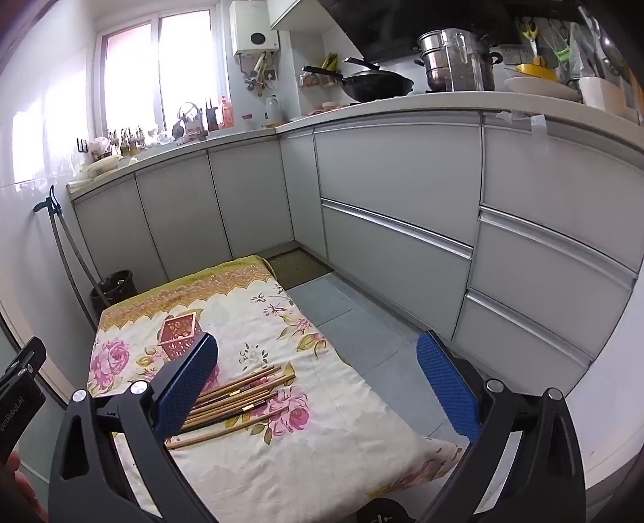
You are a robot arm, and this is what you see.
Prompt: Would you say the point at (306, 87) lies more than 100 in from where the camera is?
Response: no

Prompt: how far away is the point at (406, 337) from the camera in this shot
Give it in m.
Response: About 0.848 m.

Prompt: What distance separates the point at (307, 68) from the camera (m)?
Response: Roughly 0.729 m from the viewpoint.

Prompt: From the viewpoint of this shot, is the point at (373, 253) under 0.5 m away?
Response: no

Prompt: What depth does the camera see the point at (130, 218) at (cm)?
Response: Roughly 99.2 cm from the viewpoint.

